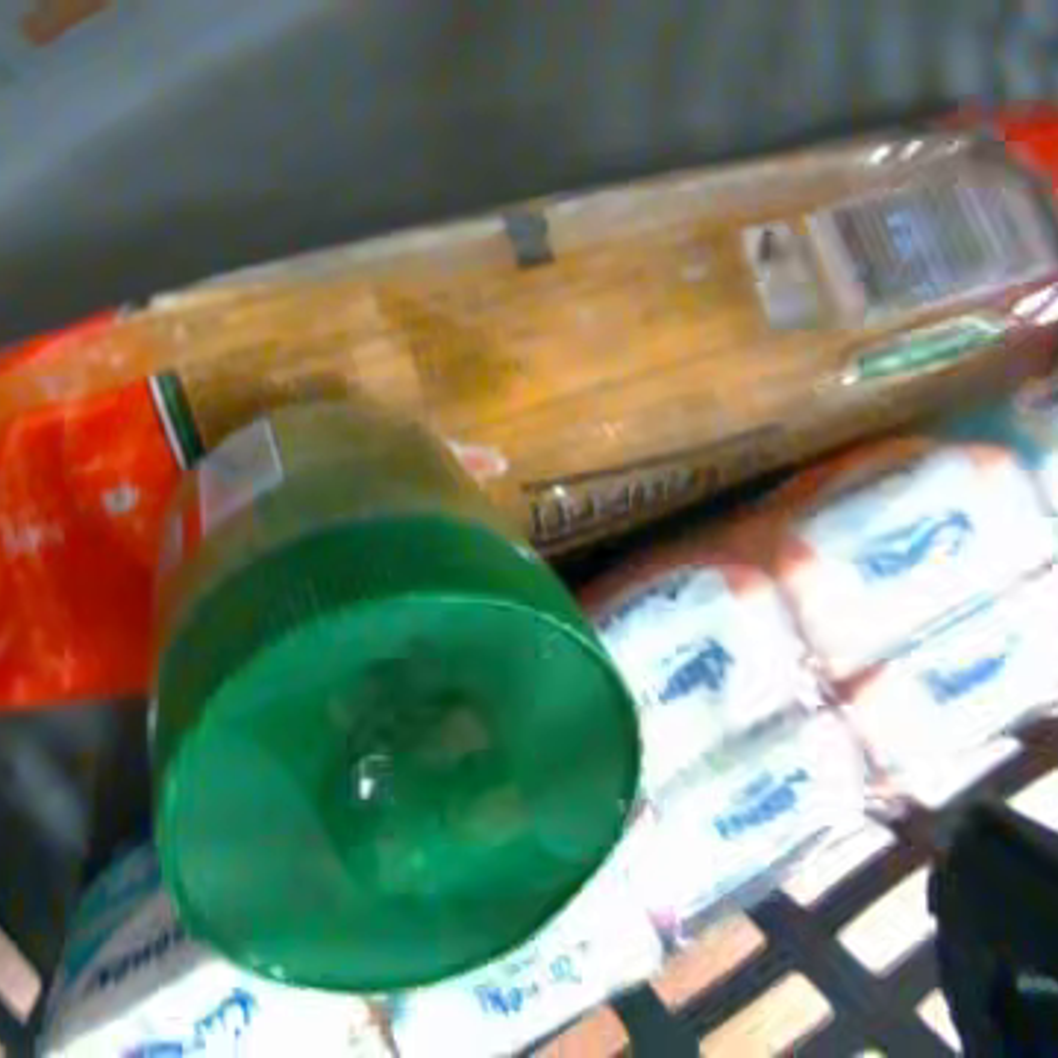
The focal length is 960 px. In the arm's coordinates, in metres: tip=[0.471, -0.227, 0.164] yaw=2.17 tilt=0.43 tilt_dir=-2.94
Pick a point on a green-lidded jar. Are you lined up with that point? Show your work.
Green-lidded jar: at (380, 733)
Going straight down, the gripper lands at: (419, 834)
Offset right in the image ≈ -0.004 m
Offset up in the image ≈ 0.011 m
Image right, in the arm's axes = (cos(yaw), sin(yaw)) = (cos(2.17), sin(2.17)) = (-0.564, 0.826)
Image up, in the arm's axes = (-sin(yaw), cos(yaw)) = (-0.826, -0.564)
Move = offset right * image right + offset up * image up = -0.004 * (-0.564, 0.826) + 0.011 * (-0.826, -0.564) = (-0.007, -0.010) m
New position = tip + move = (0.471, -0.227) + (-0.007, -0.010) = (0.464, -0.237) m
Distance to move = sqrt((-0.007)^2 + (-0.010)^2) = 0.012 m
Lined up (within 0.02 m)? 0.012 < 0.02, so yes
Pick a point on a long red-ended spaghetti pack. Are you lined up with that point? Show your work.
Long red-ended spaghetti pack: at (618, 295)
Going straight down, the gripper lands at: (419, 834)
Offset right in the image ≈ 0.052 m
Offset up in the image ≈ 0.075 m
Image right, in the arm's axes = (cos(yaw), sin(yaw)) = (cos(2.17), sin(2.17)) = (-0.564, 0.826)
Image up, in the arm's axes = (-sin(yaw), cos(yaw)) = (-0.826, -0.564)
Move = offset right * image right + offset up * image up = 0.052 * (-0.564, 0.826) + 0.075 * (-0.826, -0.564) = (-0.091, 0.001) m
New position = tip + move = (0.471, -0.227) + (-0.091, 0.001) = (0.380, -0.226) m
Distance to move = sqrt((-0.091)^2 + 0.001^2) = 0.091 m
Lined up (within 0.02 m)? 0.091 >= 0.02, so no
